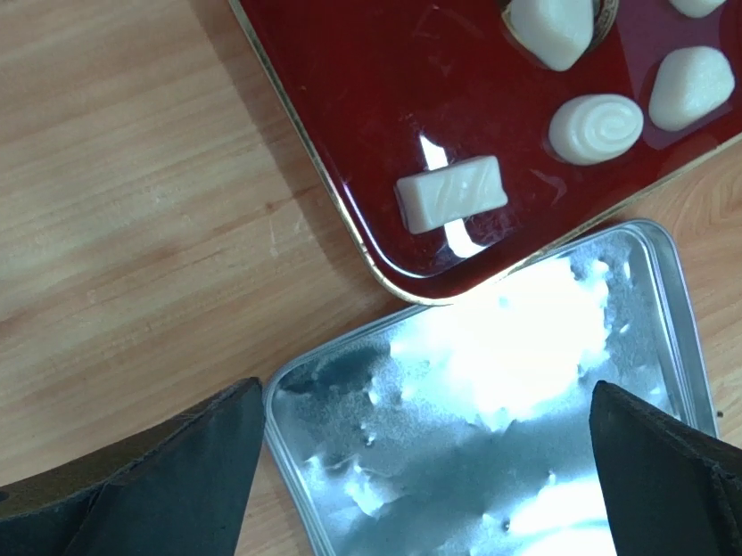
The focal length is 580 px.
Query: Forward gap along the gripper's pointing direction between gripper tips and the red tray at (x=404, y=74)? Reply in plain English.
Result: Looks like 12.2 cm.
